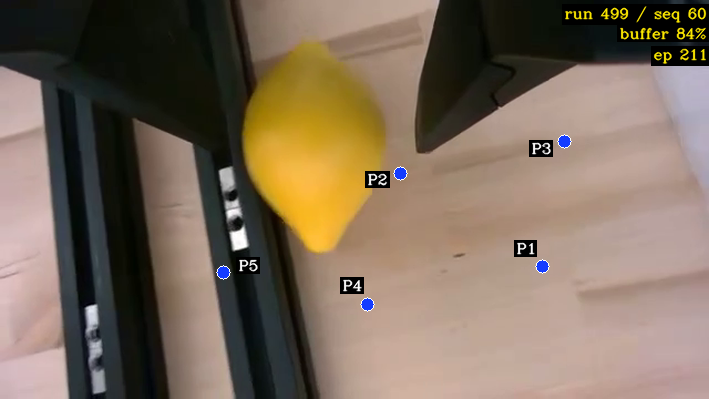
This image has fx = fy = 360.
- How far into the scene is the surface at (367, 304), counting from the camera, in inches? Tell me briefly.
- The surface at (367, 304) sits about 4.9 in away.
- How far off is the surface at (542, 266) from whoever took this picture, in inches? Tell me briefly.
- 4.6 in or so.
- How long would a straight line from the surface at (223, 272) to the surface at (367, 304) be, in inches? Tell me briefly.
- Looks like 2.0 in.
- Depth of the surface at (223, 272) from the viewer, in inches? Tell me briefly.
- Roughly 4.7 in.
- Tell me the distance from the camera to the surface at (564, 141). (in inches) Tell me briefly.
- Close to 4.8 in.
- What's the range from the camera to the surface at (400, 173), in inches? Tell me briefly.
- 5.0 in.
